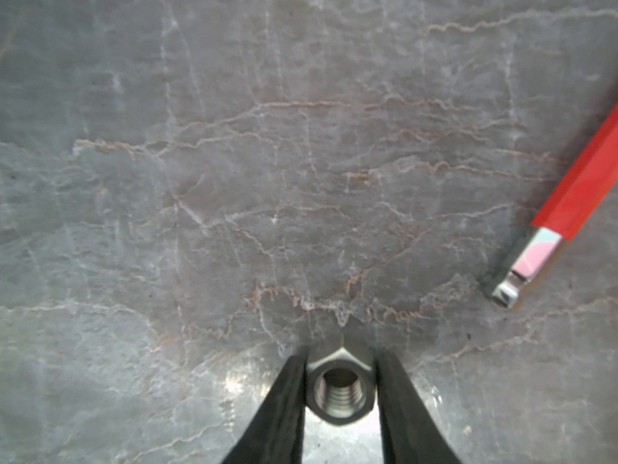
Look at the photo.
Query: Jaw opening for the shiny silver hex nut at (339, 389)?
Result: 2.2 cm
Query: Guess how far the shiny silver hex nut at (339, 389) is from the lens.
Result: 9.2 cm
